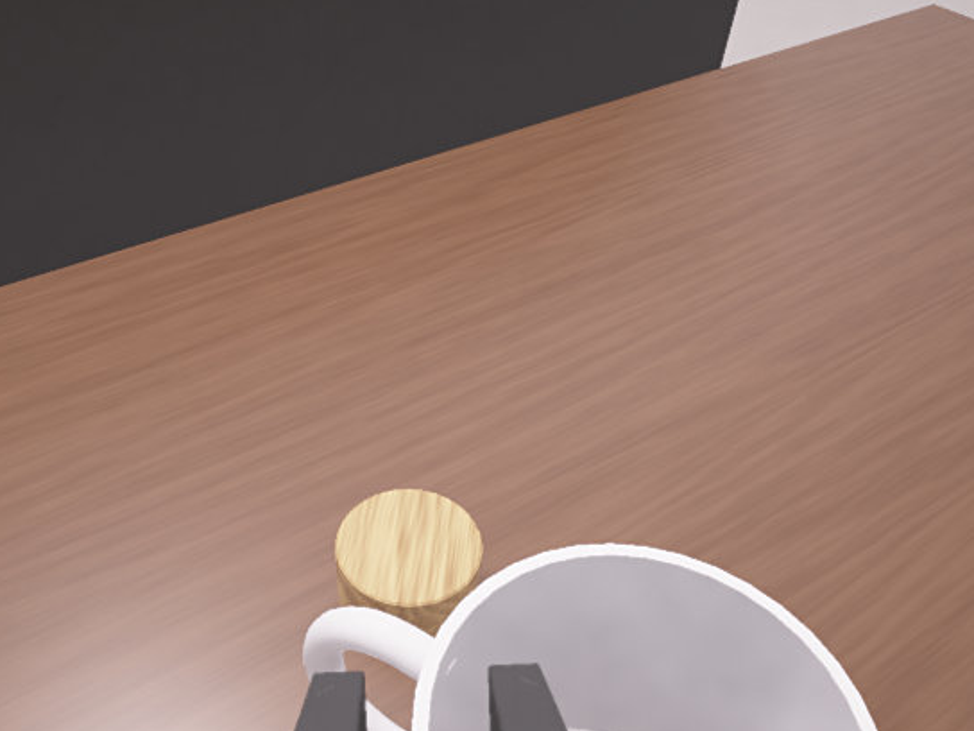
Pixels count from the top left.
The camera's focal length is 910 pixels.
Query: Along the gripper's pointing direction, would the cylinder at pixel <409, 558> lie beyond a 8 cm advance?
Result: yes
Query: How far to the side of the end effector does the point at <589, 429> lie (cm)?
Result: I'd say 6.8 cm to the right.
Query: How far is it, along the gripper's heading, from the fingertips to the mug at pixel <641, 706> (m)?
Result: 0.098 m along the approach axis.
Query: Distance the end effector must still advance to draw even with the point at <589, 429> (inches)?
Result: Estimated 8.7 in.
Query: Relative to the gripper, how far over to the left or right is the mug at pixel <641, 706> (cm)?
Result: 6.0 cm to the right.
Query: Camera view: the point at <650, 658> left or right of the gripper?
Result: That's right.
